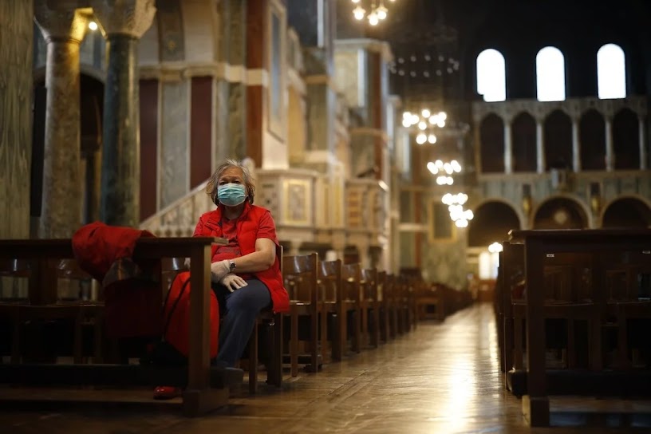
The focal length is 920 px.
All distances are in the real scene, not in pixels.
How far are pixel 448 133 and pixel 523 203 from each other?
14.4 feet

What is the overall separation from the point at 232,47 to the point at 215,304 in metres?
12.5

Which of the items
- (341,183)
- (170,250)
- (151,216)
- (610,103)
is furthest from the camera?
(610,103)

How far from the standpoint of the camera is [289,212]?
53.4ft

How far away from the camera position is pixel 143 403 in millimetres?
5180

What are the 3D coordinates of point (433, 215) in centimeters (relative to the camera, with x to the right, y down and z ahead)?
(455, -5, 3853)

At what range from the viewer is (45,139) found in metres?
11.9

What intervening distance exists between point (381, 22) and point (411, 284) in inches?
637

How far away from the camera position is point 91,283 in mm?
13305

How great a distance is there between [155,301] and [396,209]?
3100 cm

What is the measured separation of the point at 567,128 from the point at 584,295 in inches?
1208

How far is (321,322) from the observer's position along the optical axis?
27.2ft

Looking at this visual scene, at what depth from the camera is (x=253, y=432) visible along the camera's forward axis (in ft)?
13.6

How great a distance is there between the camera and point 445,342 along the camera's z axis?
37.2ft

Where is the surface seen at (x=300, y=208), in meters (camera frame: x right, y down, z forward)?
(-0.45, -0.15, 16.44)

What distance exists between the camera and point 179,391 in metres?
5.47

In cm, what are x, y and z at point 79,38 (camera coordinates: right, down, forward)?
(-325, -236, 1210)

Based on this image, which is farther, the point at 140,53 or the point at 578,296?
the point at 140,53

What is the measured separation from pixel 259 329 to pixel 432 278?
3254 cm

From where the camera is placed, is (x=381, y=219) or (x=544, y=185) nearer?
(x=381, y=219)

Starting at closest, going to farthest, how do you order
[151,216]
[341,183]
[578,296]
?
[578,296], [151,216], [341,183]

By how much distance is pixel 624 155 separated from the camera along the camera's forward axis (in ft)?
122

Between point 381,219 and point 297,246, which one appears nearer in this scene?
point 297,246
